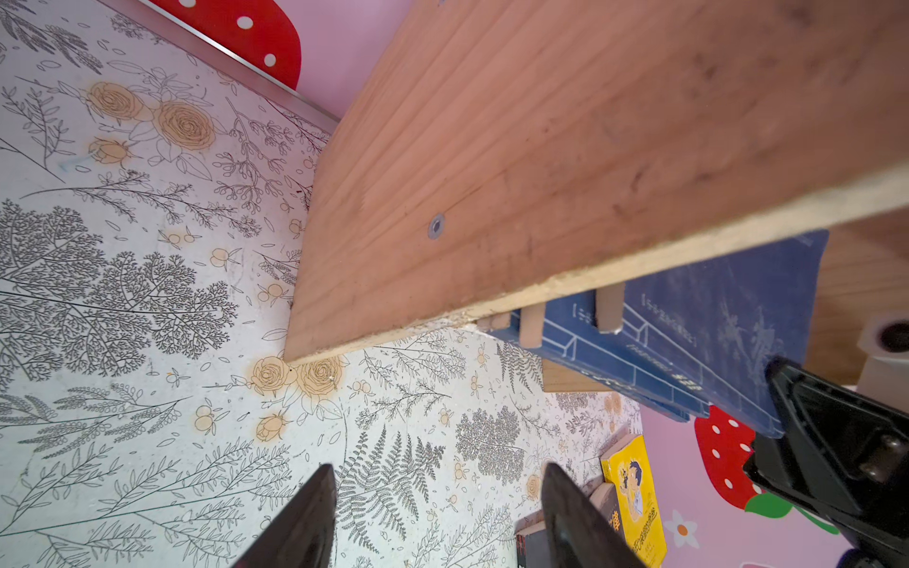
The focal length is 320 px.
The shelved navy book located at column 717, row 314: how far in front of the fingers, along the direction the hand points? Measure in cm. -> Roughly 6.9 cm.
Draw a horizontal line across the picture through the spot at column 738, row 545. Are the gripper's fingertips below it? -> No.
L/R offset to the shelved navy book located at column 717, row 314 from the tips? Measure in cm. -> Right 13.1 cm.
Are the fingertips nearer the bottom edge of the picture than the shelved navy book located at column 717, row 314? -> Yes.
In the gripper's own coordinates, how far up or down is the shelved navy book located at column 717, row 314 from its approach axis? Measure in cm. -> Up 1.2 cm.
